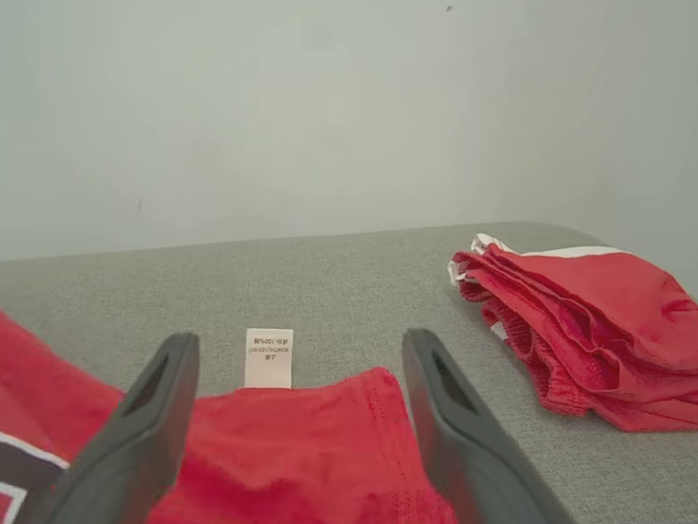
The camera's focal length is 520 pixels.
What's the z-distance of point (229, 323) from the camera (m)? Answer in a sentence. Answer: By my estimate, point (229, 323) is 0.332m from the camera.
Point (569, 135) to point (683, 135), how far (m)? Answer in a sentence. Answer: The distance from point (569, 135) to point (683, 135) is 0.157m.
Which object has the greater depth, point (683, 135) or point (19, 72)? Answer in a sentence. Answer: Given point (683, 135) and point (19, 72), the farther one from the lens is point (683, 135).
